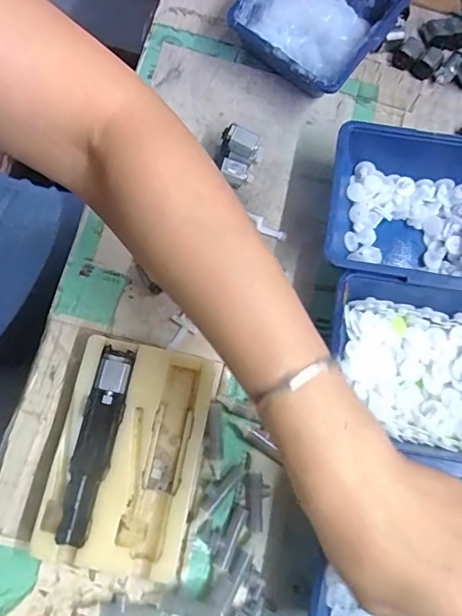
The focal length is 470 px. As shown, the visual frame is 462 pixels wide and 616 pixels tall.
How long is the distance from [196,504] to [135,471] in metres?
0.050

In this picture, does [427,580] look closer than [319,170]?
Yes

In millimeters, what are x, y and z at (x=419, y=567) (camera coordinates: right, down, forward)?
(82, 113, 211)

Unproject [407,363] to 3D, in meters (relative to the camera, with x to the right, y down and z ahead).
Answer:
(0.130, 0.040, 0.350)

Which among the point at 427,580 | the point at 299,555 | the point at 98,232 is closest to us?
the point at 427,580

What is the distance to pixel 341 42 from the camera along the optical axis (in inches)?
15.53

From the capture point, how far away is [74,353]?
334 millimetres

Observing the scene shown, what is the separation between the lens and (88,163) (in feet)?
0.763

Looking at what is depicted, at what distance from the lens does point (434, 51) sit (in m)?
0.432

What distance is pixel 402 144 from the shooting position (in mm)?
368

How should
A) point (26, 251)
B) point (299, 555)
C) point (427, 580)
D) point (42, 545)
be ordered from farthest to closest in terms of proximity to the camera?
point (26, 251) → point (299, 555) → point (42, 545) → point (427, 580)

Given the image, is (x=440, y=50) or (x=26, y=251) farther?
(x=440, y=50)

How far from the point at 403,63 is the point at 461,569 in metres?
0.413

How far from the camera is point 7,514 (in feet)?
0.995

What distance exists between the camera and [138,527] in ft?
0.985

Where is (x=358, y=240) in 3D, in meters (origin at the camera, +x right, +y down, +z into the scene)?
(0.101, -0.053, 0.375)

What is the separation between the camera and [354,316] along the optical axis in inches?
13.56

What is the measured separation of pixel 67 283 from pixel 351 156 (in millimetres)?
245

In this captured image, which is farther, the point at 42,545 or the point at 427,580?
the point at 42,545

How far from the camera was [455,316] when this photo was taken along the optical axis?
0.343 meters

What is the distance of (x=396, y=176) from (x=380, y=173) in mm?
13

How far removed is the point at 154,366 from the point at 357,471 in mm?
157

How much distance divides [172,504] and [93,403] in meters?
0.082
